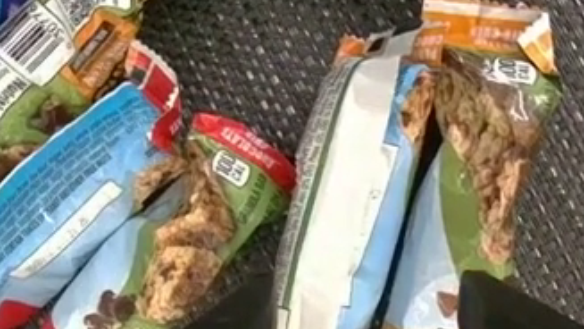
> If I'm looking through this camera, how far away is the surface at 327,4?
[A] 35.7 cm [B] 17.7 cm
B
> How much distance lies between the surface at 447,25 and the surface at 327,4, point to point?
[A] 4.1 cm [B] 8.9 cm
A
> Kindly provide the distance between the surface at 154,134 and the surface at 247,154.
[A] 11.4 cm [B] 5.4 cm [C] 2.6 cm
C
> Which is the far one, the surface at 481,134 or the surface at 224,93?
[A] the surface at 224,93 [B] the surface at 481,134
A
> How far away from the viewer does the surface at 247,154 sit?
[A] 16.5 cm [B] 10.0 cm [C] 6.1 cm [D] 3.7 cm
A
